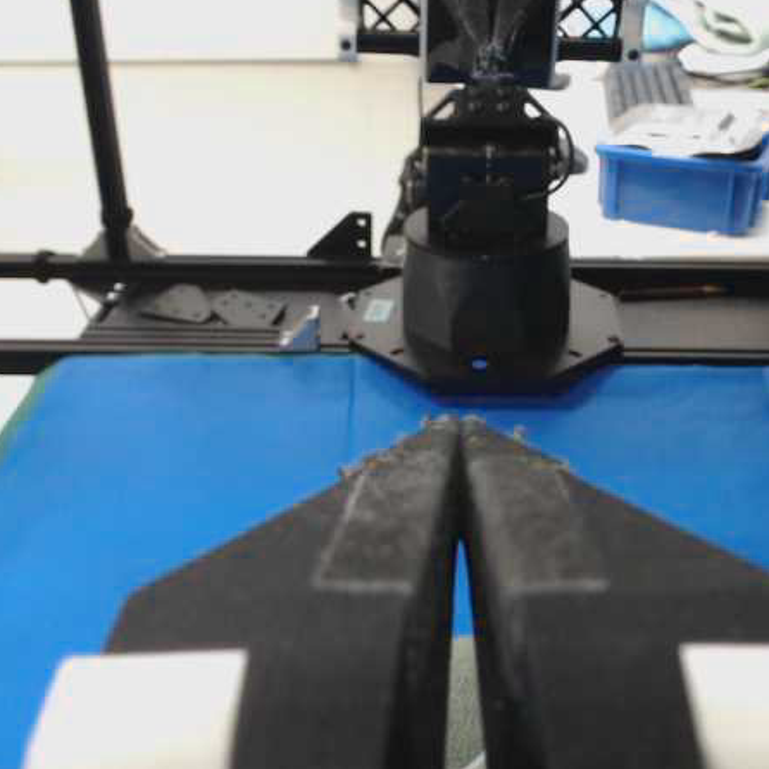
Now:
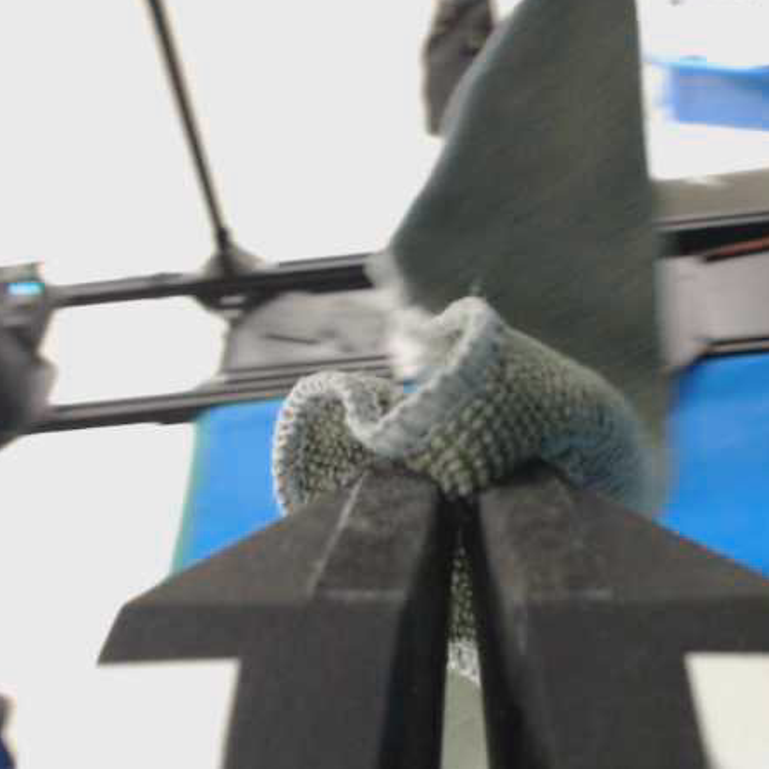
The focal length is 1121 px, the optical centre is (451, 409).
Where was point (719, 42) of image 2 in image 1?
[662, 142]
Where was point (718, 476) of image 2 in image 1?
[615, 455]
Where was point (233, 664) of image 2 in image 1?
on the gripper
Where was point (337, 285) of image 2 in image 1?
[231, 283]
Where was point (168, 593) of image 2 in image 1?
on the gripper
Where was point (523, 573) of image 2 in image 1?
on the gripper
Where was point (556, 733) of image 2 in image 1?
on the gripper
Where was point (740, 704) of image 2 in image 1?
on the gripper
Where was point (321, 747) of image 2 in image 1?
on the gripper
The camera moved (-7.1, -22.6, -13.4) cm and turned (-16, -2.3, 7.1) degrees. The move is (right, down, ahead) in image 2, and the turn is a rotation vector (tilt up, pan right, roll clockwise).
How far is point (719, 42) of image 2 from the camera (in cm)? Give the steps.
Same point in image 1: (662, 142)
Lens distortion: small
With the camera's turn undone = (662, 142) rotated by (16, 2.3, -7.1) degrees = (677, -258)
Shift in y = -258 − 42 = -300 px
Pixels from centre = -258 − 409 = -667 px
Depth = (focal length × move down − pixels from centre × move ahead) / shift = (1121 × (-22.6) − (-667) × (-13.4)) / (-300) = (-25334.6 − 8937.8) / (-300) = -34272.4 / (-300) = 114.2 cm
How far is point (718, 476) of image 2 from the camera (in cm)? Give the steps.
Same point in image 1: (615, 455)
Lens distortion: small
With the camera's turn undone = (615, 455) rotated by (16, 2.3, -7.1) degrees = (652, 112)
Shift in y = 112 − 476 = -364 px
Pixels from centre = 112 − 409 = -297 px
Depth = (focal length × move down − pixels from centre × move ahead) / shift = (1121 × (-22.6) − (-297) × (-13.4)) / (-364) = (-25334.6 − 3979.8) / (-364) = -29314.4 / (-364) = 80.5 cm
